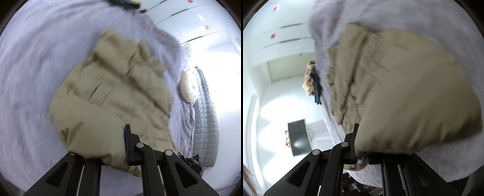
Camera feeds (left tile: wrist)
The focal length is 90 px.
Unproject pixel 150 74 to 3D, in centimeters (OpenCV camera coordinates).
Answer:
(12.1, -11.6, 36.3)

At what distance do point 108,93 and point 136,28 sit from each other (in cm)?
57.2

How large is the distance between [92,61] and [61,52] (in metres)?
0.100

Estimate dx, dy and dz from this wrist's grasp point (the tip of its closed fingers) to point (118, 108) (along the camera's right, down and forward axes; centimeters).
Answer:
(-0.7, -2.0, 11.5)

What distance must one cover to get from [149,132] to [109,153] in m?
0.279

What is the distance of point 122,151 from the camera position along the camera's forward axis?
0.247ft

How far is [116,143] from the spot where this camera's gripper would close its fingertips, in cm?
5.1

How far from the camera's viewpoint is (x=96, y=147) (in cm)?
6.7

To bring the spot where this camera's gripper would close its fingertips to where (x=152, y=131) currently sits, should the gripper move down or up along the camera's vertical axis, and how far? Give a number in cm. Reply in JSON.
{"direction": "down", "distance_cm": 7.5}

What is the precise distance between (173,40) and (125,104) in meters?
0.853

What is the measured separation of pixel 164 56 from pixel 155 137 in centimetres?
62.7

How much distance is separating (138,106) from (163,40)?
73.5cm

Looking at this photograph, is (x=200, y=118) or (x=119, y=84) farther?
(x=200, y=118)

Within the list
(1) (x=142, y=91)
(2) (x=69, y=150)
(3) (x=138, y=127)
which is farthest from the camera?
(1) (x=142, y=91)

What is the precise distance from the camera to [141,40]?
15.17 inches

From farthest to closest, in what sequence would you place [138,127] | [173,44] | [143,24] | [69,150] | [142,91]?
[173,44] > [143,24] > [142,91] > [138,127] > [69,150]

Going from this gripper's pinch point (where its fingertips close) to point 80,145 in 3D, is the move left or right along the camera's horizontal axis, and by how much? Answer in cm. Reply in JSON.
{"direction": "left", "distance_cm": 3.3}

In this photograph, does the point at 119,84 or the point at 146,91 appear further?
the point at 146,91

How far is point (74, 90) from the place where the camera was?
180 millimetres

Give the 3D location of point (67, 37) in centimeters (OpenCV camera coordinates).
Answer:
(-16.7, -20.2, 20.1)

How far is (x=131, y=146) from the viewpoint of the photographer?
7.8cm

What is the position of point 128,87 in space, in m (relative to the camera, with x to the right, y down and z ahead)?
(0.024, -0.051, 0.303)

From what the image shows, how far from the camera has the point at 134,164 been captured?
0.066 m

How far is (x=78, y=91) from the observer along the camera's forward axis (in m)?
0.185

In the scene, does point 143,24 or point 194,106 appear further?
point 194,106

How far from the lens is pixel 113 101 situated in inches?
9.47

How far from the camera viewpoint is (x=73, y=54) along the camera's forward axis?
0.213 meters
